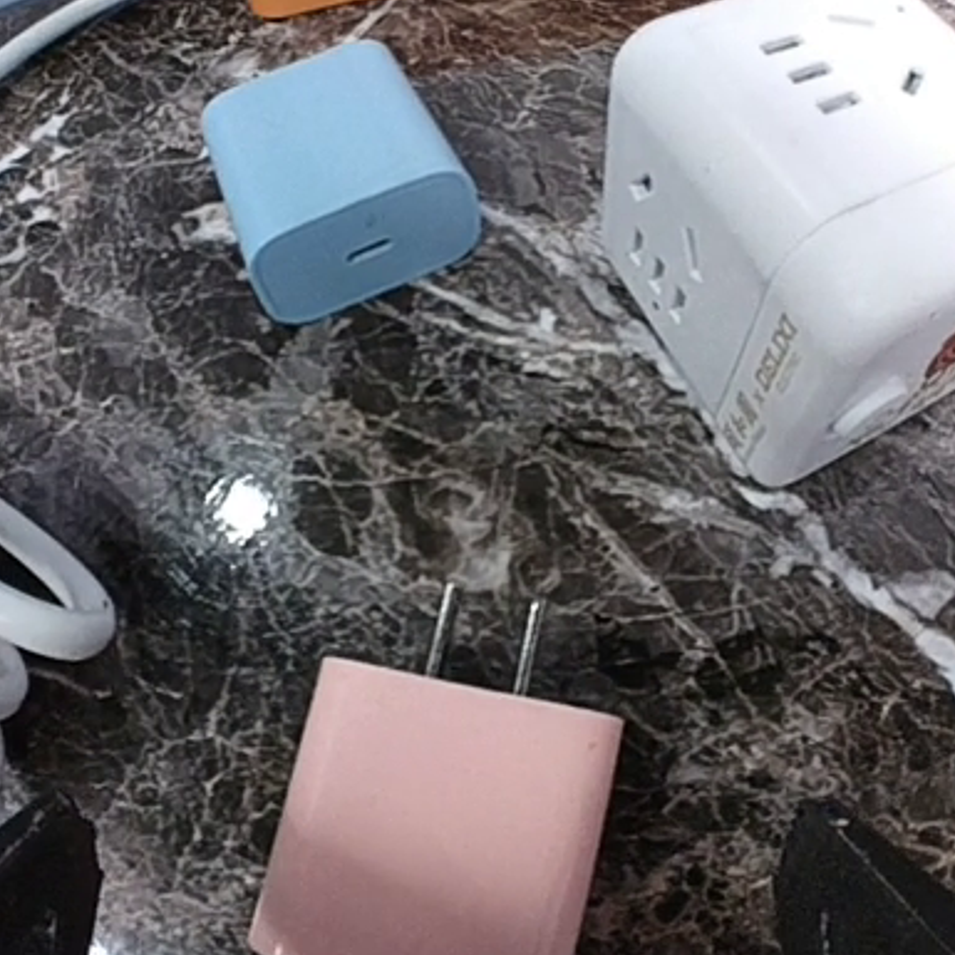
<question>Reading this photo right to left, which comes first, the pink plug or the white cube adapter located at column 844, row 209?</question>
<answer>the white cube adapter</answer>
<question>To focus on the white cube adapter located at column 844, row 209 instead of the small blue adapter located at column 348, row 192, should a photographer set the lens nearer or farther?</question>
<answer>nearer</answer>
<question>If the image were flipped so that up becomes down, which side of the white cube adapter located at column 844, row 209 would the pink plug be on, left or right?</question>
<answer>left</answer>
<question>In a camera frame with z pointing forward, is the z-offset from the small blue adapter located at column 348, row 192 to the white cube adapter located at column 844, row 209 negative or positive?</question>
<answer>negative</answer>
